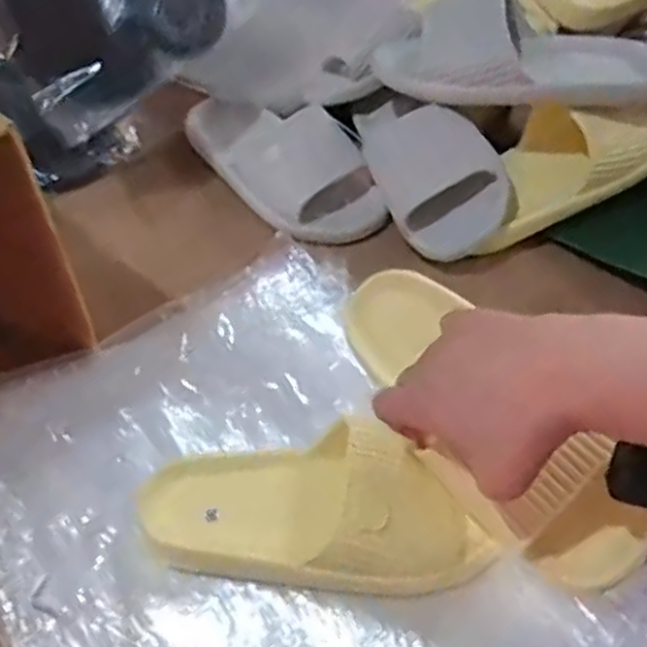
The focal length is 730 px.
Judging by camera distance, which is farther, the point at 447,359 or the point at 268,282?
the point at 268,282

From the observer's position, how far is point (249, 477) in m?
0.486

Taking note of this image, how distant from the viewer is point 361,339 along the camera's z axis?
0.510 m

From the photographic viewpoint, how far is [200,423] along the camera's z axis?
0.536 m

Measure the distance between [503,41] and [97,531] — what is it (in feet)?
1.691

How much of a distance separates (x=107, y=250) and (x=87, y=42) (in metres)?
0.184

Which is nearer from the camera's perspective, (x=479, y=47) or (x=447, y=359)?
(x=447, y=359)

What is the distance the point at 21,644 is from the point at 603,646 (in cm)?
33.1

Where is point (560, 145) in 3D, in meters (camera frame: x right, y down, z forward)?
(0.221, -0.166, 0.670)

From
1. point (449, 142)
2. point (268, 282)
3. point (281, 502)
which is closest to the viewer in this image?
point (281, 502)

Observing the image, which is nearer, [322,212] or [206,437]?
[206,437]

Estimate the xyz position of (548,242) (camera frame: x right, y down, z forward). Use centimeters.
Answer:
(20.7, -7.4, 66.4)

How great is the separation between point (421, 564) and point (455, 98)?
0.419m

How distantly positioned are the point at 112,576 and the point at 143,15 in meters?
0.478

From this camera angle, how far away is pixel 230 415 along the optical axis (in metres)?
0.539

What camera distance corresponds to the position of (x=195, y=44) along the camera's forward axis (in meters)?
0.703

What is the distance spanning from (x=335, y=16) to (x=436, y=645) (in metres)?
0.826

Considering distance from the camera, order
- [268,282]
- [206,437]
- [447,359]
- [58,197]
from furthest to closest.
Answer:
[58,197] > [268,282] > [206,437] > [447,359]

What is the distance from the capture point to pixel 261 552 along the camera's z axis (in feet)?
1.531

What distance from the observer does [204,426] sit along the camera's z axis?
534mm

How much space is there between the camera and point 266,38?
1046mm

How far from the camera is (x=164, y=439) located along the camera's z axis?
0.526 meters

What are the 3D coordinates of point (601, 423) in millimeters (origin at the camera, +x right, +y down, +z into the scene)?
(123, 44, 321)
